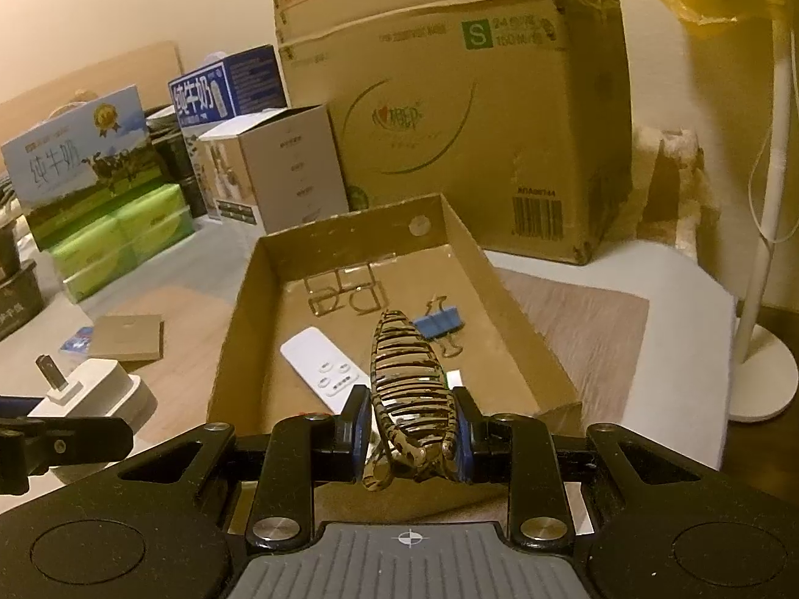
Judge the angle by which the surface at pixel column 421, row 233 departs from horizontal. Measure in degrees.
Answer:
84 deg
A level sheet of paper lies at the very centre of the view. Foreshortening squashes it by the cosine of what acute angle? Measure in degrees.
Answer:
57 deg
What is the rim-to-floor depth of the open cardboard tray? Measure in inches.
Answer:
2.4 inches
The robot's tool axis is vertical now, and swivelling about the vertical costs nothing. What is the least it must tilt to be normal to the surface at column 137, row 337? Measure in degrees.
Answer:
25 deg
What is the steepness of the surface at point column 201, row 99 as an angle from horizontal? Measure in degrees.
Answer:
88 deg
